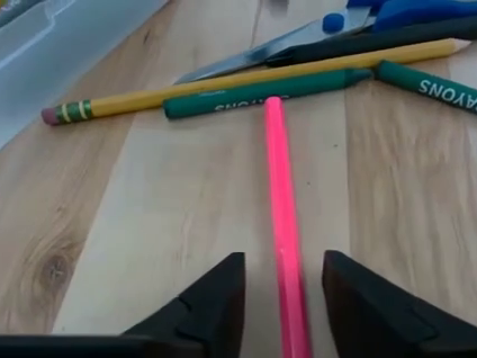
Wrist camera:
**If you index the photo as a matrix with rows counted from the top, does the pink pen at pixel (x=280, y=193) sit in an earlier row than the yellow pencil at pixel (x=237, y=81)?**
no

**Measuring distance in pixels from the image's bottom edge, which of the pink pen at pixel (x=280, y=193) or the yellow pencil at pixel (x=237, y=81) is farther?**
the yellow pencil

